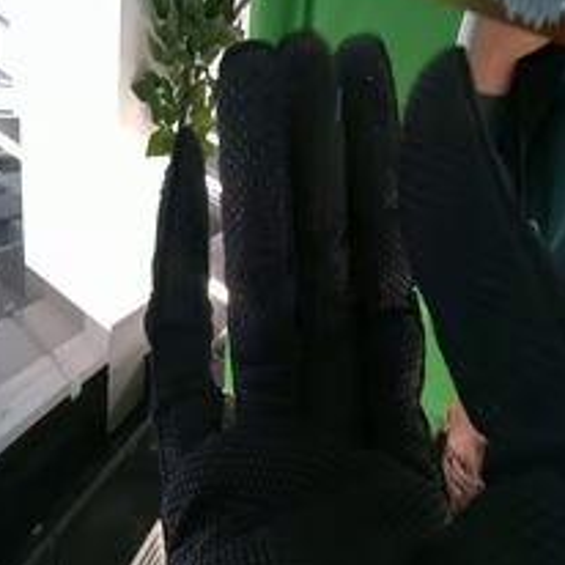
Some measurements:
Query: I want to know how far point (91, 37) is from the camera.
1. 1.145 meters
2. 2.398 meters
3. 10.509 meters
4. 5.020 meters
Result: 2.
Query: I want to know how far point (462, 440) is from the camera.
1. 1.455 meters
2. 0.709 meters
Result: 2.
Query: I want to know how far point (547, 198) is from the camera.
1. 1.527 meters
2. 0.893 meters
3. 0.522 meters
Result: 3.
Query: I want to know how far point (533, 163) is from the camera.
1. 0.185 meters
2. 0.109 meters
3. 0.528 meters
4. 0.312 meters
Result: 3.
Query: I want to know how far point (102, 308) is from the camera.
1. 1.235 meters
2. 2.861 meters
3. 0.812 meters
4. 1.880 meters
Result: 2.
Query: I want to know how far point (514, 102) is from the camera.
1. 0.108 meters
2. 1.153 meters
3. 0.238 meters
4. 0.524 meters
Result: 4.
